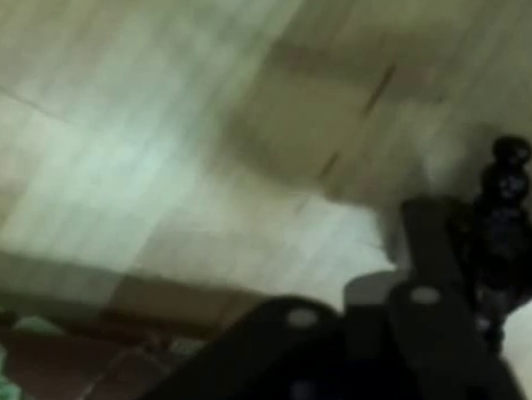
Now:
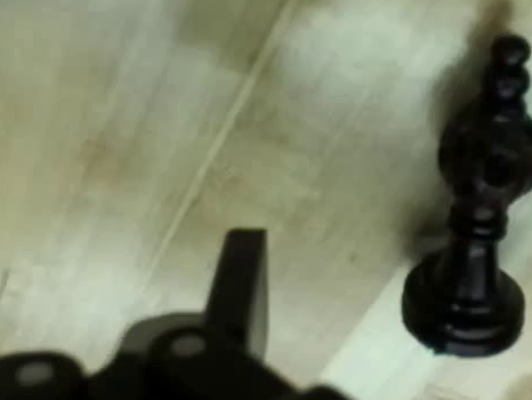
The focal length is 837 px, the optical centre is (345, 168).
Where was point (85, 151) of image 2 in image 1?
out of view
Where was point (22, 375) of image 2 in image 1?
on the gripper
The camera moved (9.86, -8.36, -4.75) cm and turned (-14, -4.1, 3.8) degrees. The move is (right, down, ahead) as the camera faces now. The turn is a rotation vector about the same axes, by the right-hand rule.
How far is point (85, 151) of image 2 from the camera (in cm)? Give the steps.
Match in image 1: out of view, so can't triangulate
Estimated depth ≈ 18.2 cm
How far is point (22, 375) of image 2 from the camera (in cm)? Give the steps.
Match in image 1: it moves with the camera, so can't triangulate
Estimated depth ≈ 10.3 cm
